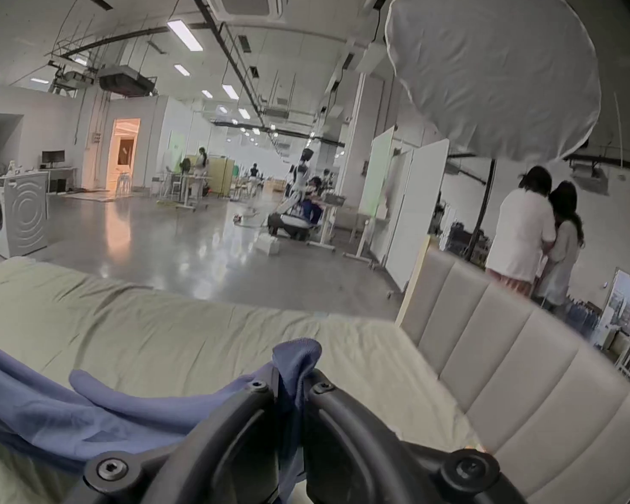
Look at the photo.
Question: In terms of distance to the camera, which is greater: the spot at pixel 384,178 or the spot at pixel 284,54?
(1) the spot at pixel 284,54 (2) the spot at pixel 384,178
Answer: 1

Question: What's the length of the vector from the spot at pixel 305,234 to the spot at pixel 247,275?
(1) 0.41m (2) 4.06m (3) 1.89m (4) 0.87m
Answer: 3

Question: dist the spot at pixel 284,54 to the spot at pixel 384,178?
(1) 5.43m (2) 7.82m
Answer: 1

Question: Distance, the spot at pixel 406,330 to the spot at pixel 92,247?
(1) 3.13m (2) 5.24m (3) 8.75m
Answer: 1

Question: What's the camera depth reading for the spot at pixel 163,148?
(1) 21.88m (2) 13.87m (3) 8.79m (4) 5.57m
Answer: 4

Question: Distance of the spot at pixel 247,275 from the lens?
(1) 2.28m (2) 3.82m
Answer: 1

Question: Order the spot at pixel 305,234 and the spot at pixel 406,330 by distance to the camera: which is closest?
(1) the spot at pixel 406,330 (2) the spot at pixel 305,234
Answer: 1

